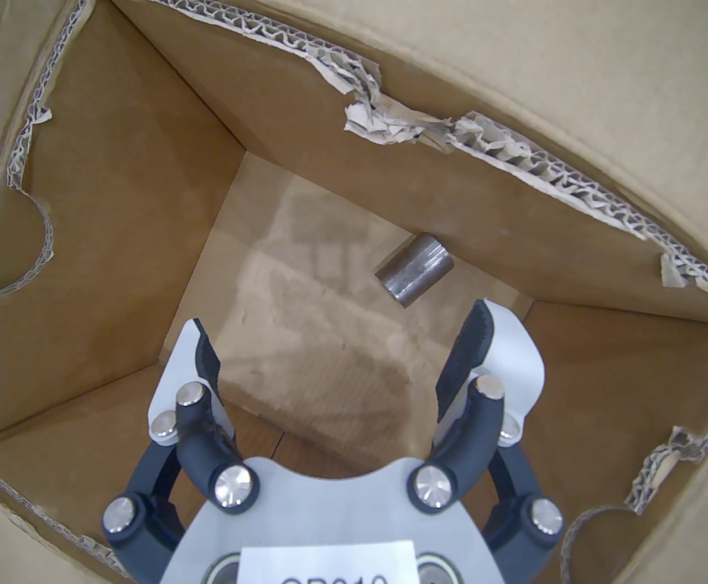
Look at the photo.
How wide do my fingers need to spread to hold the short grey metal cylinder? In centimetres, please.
5.6 cm
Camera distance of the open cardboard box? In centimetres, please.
16.2 cm
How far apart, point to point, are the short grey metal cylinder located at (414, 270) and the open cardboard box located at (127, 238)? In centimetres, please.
19.4 cm
